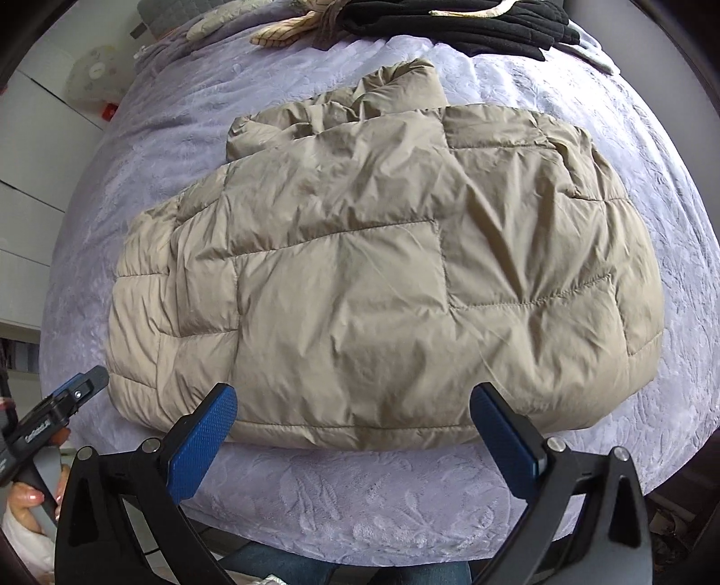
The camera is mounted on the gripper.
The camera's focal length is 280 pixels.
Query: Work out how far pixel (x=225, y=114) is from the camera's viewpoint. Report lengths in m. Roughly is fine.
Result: ~0.38 meters
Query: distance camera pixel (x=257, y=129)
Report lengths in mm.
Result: ~234 millimeters
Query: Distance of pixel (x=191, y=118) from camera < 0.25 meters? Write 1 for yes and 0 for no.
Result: 0
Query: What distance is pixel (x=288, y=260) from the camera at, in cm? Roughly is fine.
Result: ~17 centimeters
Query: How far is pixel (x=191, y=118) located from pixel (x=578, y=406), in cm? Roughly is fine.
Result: ~73 centimeters
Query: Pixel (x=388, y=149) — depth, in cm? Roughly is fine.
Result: ~16 centimeters
